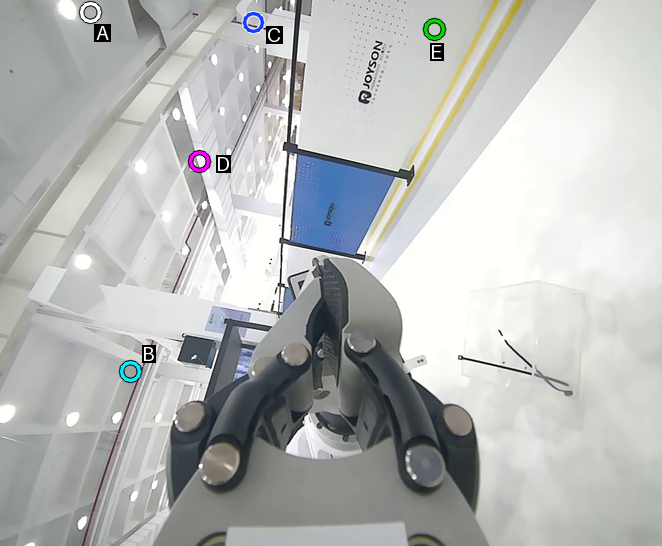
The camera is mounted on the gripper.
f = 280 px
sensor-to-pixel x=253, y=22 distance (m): 3.67
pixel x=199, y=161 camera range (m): 3.98
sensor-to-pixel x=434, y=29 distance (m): 1.34
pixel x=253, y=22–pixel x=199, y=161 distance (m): 2.16
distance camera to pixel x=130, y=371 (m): 3.50
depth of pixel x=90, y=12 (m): 2.10
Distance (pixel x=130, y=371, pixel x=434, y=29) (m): 4.52
